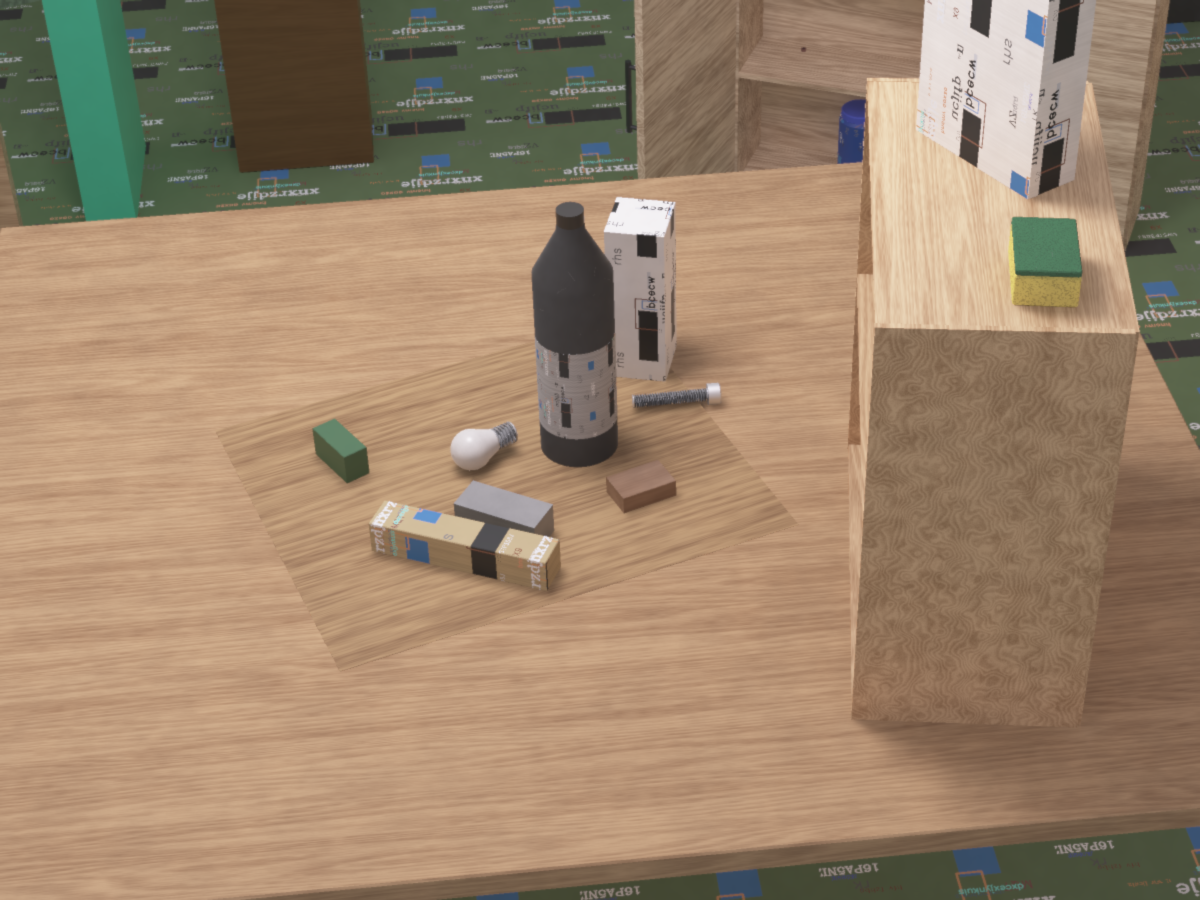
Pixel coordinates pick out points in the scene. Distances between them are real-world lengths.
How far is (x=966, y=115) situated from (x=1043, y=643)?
0.498 m

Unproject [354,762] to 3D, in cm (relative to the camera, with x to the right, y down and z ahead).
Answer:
(-23.6, 30.1, 214.2)

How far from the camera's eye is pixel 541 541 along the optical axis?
7.644ft

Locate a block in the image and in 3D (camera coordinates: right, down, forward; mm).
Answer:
[505, 509], at (-101, 64, 2377)

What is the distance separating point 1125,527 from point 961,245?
1.776ft

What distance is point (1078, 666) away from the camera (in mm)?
2103

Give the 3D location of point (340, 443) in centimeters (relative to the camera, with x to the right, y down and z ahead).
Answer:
(-28.8, -0.7, 247.2)

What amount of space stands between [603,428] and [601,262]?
206mm

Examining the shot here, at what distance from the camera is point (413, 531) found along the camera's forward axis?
2.348 m

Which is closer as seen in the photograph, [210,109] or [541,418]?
[541,418]

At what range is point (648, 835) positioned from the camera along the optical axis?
205.9 centimetres

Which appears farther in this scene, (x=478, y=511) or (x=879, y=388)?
(x=478, y=511)

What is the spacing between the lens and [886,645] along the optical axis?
2.106 meters

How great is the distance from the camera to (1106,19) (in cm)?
378.2

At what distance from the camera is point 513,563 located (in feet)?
7.611

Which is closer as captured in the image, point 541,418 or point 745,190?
point 541,418

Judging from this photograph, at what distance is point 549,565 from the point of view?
2.317 metres

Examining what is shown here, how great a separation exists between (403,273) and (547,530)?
55.5cm

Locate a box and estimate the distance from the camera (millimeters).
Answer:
(643, 286), 2533 millimeters
